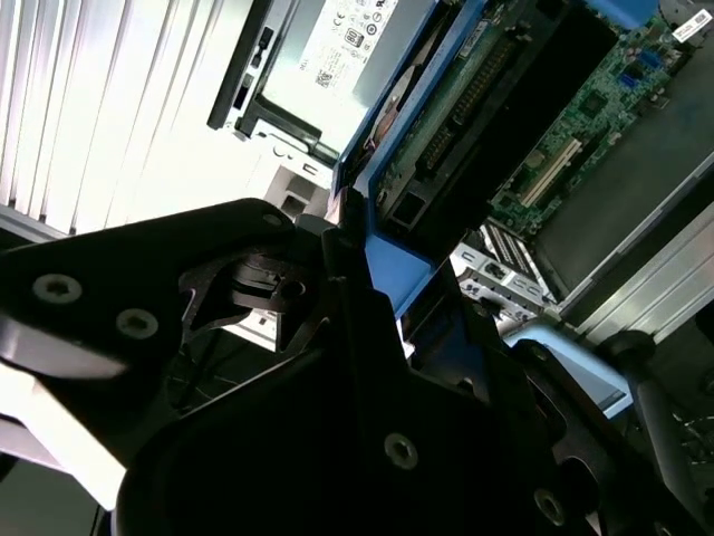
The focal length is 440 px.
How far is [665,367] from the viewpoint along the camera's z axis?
1612 millimetres

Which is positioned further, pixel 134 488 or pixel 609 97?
pixel 609 97

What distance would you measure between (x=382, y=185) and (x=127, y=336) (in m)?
0.106

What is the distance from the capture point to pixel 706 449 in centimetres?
162.9

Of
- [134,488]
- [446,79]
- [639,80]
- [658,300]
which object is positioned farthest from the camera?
[658,300]

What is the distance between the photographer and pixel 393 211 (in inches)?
5.30

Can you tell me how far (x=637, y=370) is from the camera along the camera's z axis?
23.20 inches

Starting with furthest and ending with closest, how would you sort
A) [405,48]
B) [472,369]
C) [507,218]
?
[507,218]
[405,48]
[472,369]

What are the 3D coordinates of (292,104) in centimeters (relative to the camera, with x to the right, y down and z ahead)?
(-4.7, -12.0, 32.7)

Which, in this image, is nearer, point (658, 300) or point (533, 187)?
point (533, 187)

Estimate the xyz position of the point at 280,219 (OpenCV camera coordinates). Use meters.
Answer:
(-0.019, -0.012, 0.111)

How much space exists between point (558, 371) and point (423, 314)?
0.135 feet

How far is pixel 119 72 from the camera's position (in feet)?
1.561

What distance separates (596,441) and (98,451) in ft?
0.328

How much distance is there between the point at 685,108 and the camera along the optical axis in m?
0.385

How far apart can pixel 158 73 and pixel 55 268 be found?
1.588 ft

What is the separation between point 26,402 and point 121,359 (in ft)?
0.061

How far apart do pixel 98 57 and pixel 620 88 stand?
0.544 metres

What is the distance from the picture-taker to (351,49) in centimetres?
30.6

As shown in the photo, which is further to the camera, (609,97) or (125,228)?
(609,97)

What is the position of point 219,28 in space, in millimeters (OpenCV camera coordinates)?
(-140, -243, 448)

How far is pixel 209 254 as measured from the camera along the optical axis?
89mm

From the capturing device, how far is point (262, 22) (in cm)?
29.1
